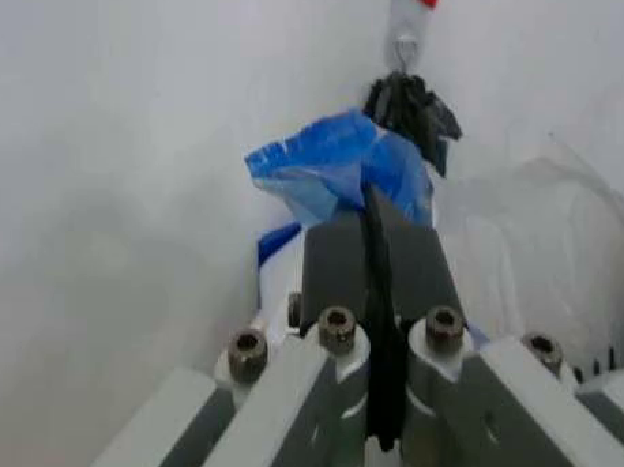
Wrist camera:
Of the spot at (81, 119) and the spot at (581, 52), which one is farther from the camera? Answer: The spot at (581, 52).
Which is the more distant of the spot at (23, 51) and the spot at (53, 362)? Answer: The spot at (53, 362).
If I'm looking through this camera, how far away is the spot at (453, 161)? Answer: 483 millimetres.
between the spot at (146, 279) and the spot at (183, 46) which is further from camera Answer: The spot at (146, 279).
